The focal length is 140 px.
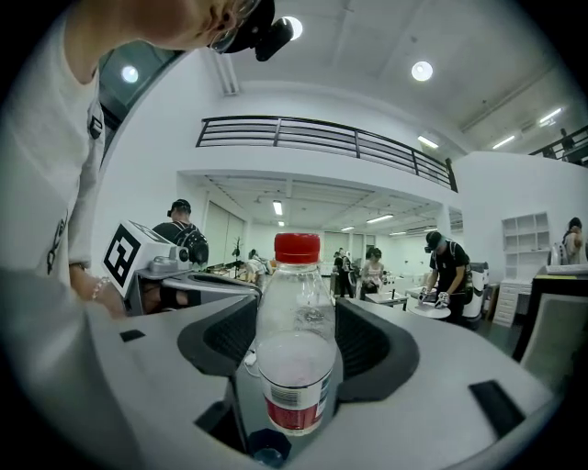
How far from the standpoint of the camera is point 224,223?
4.741m

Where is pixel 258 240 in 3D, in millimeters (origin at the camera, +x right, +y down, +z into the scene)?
(-1710, 507, 6549)

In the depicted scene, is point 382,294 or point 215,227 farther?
point 215,227

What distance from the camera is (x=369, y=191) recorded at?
2864mm

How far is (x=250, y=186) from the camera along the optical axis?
3.285 meters

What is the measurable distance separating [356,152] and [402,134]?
2.029 m

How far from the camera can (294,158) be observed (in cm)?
205.1

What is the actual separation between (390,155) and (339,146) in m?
1.187

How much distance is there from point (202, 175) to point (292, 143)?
2070mm

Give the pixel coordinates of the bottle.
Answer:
[297, 340]

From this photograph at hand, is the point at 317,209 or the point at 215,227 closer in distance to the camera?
the point at 215,227

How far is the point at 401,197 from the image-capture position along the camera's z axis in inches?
116.93

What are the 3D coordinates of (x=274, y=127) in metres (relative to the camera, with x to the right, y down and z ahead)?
(-0.392, -2.020, 2.352)

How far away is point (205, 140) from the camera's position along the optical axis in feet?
7.515

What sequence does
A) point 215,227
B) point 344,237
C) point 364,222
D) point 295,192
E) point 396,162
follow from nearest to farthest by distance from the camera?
point 396,162
point 295,192
point 215,227
point 364,222
point 344,237

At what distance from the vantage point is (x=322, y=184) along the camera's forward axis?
2.887 m

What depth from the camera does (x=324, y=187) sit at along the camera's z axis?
301.2 cm

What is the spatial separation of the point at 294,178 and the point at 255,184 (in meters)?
1.278
